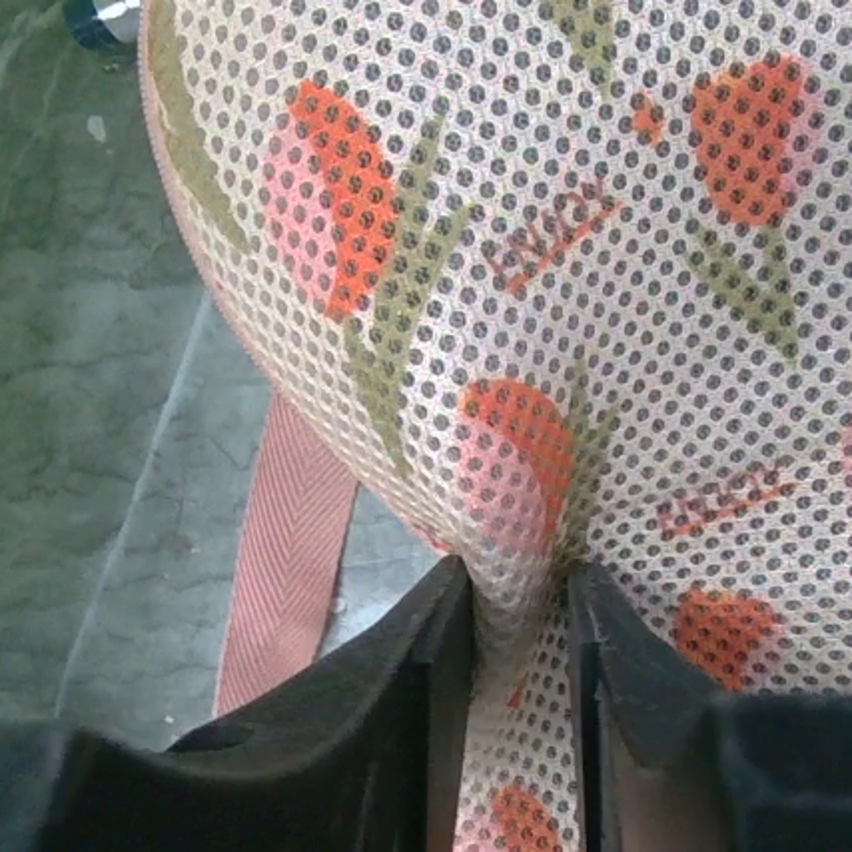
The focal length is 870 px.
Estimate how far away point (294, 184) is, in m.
0.114
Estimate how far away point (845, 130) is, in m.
0.111
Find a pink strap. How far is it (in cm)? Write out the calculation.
Location: (300, 483)
Endpoints: (239, 554), (336, 574)
Size in the image = √((336 - 239)² + (574 - 554)²) = 99 px
Real size ≈ 2.2 cm
Depth = focal length × real size / size in the image = 870 × 2.2 / 99 = 19.3 cm
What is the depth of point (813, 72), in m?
0.110
